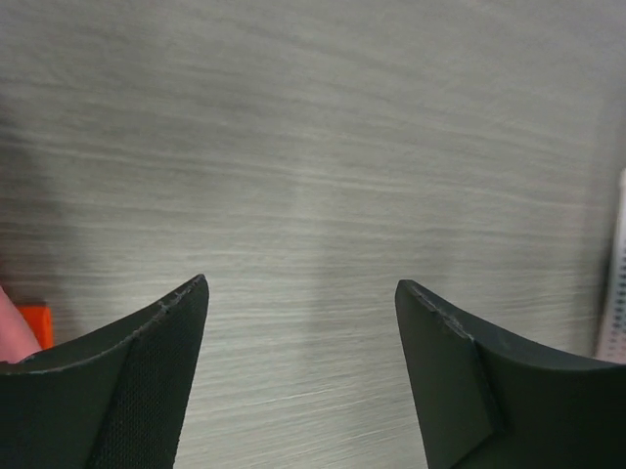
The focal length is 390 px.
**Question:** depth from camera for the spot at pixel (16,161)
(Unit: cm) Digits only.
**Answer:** 17.5

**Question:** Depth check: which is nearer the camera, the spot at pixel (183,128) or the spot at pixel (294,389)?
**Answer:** spot at pixel (183,128)

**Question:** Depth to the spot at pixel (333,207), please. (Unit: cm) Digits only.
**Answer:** 25.6

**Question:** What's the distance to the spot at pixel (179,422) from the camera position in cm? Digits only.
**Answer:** 11.3

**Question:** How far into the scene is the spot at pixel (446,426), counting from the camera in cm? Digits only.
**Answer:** 9.6

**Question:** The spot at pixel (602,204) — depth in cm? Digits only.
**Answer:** 40.2

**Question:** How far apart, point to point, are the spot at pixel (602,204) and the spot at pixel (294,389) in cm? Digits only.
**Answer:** 37.1

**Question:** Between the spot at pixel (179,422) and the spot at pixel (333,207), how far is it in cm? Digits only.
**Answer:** 17.0

